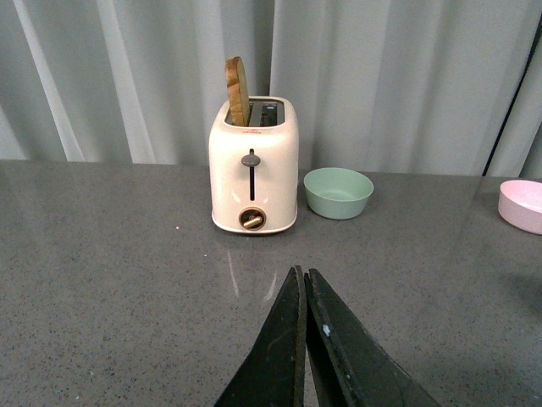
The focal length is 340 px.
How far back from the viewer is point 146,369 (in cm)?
33.4

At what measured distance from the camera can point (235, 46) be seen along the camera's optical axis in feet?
1.938

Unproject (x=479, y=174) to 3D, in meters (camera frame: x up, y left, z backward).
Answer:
(0.076, -0.470, -0.754)

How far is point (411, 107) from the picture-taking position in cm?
66.7

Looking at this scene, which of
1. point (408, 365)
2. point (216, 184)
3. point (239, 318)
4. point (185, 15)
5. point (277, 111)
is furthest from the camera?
point (185, 15)

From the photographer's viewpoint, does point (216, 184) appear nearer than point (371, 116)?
Yes

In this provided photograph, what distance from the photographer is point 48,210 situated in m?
0.587

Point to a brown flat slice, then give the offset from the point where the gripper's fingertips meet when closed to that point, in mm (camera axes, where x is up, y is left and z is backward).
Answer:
[238, 89], offset (190, 55, -379)

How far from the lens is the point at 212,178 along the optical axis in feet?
1.590

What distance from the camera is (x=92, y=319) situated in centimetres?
38.6

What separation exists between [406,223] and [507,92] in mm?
344

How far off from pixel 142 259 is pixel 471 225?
1.740 ft

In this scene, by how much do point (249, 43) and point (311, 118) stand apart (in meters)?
0.195

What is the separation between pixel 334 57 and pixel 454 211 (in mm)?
357

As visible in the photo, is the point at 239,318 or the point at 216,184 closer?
the point at 239,318

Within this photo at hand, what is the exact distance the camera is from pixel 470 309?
1.337ft

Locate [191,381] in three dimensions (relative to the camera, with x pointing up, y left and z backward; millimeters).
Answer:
(-167, 76, -323)

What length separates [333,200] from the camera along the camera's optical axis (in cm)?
53.7
